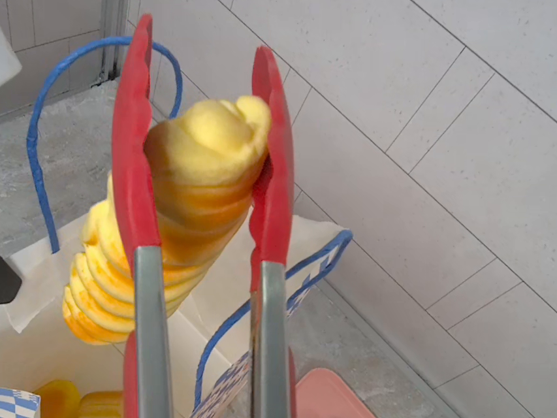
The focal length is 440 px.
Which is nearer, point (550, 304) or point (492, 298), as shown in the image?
point (550, 304)

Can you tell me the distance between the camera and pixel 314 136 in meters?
0.637

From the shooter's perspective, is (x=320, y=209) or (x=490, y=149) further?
(x=320, y=209)

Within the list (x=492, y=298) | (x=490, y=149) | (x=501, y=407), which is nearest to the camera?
(x=490, y=149)

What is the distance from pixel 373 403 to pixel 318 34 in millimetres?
442

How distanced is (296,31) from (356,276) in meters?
0.321

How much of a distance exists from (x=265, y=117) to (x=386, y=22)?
0.447 meters

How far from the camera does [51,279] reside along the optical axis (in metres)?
0.256

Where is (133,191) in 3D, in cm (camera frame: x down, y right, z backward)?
(-0.3, -3.6, -10.5)

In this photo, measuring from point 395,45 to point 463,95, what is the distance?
0.287ft

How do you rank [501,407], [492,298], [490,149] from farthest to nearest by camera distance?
[501,407] → [492,298] → [490,149]

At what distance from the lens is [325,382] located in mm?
571

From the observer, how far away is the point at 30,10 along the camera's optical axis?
63.9cm

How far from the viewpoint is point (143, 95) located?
0.127 m

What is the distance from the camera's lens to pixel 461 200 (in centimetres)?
55.4

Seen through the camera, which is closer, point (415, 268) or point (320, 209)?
point (415, 268)

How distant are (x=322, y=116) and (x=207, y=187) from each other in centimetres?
51.3

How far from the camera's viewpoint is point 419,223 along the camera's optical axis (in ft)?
1.945

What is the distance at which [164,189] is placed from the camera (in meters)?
0.123

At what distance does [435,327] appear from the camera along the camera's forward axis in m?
0.634

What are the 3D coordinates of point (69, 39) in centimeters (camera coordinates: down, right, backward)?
(-24.4, -33.4, -71.6)

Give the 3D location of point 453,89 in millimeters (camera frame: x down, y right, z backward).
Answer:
(-107, 173, -519)

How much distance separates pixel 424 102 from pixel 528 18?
0.352 ft
